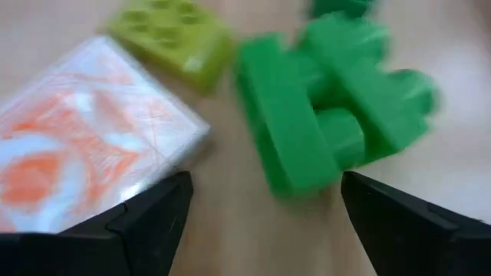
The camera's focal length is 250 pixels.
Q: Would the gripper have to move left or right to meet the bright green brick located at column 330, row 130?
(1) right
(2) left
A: 1
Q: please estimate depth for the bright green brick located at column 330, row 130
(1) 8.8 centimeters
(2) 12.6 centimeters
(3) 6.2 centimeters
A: 1
